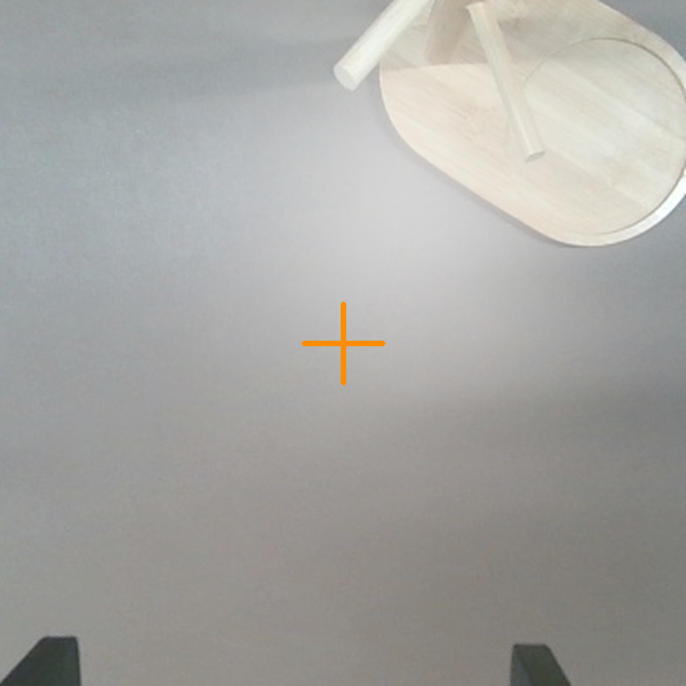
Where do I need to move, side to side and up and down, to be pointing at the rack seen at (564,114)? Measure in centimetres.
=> 15.3 centimeters to the right and 22.3 centimeters up
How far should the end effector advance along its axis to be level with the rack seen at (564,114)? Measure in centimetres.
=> About 32.6 centimeters
